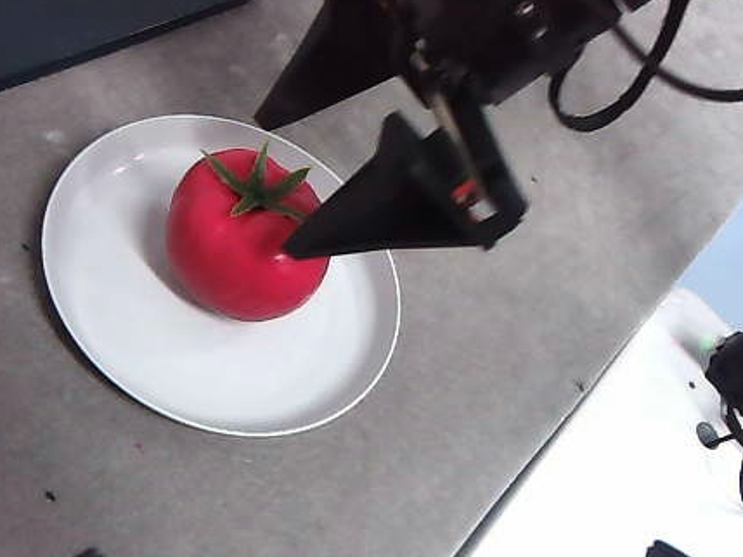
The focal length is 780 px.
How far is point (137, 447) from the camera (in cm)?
36.5
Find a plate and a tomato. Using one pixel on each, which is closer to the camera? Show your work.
Plate: at (224, 376), depth ≈ 39.6 cm
Tomato: at (236, 208), depth ≈ 35.7 cm
Compare the depths: 35.7 < 39.6
Closer: tomato
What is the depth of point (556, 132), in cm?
60.6
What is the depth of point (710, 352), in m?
0.584
